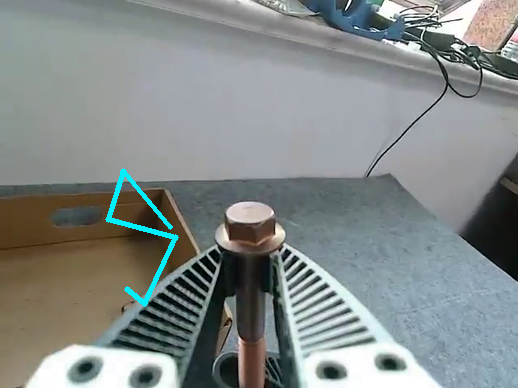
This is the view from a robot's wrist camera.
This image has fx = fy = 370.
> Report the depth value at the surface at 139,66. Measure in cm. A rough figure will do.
44cm
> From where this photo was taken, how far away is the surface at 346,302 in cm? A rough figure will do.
9cm
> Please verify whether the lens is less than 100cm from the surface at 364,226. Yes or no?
Yes
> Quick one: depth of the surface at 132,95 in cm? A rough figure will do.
46cm
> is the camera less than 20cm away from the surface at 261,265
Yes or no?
Yes
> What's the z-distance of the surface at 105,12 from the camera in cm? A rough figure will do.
39cm
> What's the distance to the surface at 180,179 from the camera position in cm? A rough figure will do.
58cm
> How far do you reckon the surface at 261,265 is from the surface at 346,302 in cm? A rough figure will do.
3cm
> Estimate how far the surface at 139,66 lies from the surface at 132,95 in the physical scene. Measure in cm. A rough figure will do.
4cm
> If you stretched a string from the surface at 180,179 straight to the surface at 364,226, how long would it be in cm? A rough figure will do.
30cm
